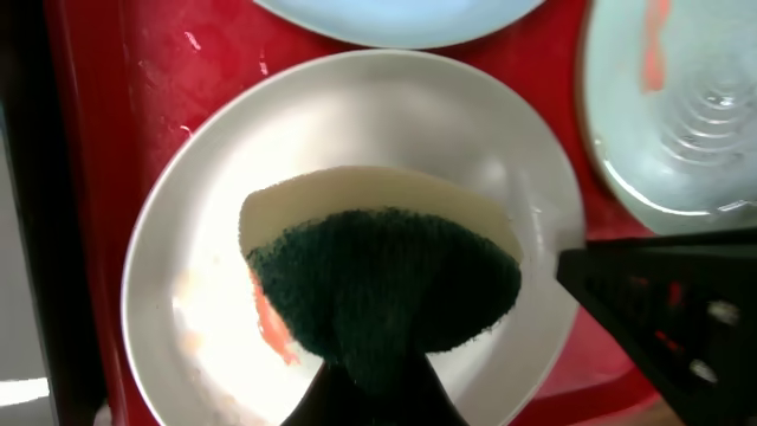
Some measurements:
Estimate the distance from the camera to the green sponge at x=387, y=284. (Unit: cm) No need to be exact. Write numbers in words. seven centimetres
gripper aperture needed for the green sponge at x=387, y=284 (cm)? No need to be exact. Write numbers in words. four centimetres
